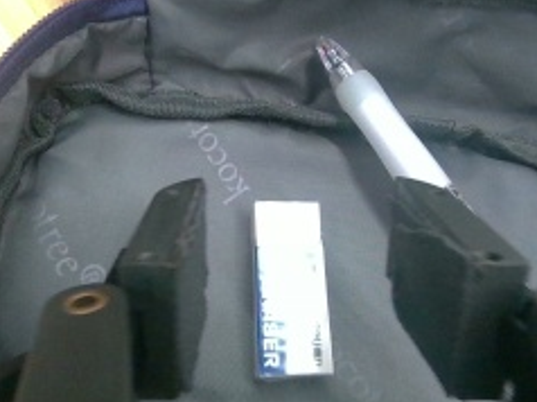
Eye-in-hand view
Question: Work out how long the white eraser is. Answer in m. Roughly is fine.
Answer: 0.04 meters

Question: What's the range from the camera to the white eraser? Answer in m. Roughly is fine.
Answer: 0.12 meters

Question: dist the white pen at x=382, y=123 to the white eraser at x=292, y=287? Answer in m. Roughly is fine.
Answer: 0.05 meters

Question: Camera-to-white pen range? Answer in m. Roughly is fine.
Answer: 0.13 meters

